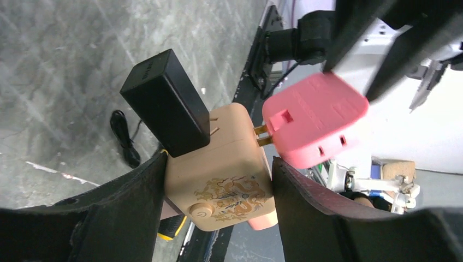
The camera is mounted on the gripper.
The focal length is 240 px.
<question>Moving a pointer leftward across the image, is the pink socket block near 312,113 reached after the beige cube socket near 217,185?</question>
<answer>No</answer>
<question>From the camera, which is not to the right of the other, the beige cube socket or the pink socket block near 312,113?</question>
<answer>The beige cube socket</answer>
